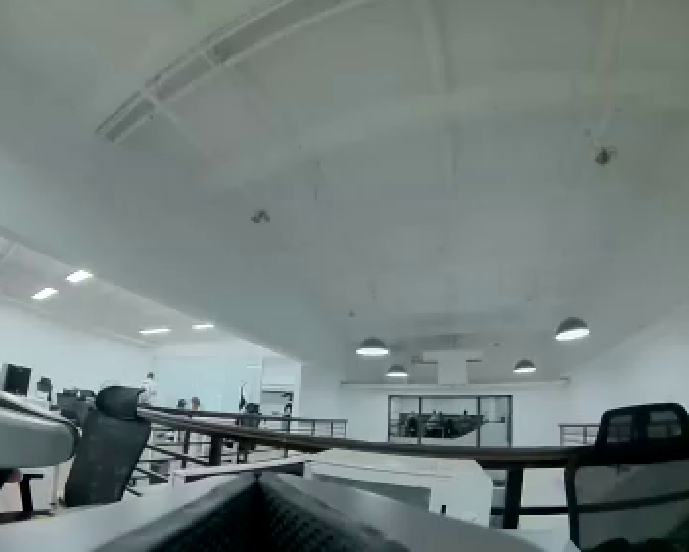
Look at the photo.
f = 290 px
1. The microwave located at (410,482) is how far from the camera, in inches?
20 in
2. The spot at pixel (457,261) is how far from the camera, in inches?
172 in
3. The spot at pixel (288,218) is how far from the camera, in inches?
141 in
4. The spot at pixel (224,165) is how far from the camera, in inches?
108 in
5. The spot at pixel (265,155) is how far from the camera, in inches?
108 in
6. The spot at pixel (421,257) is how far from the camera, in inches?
171 in
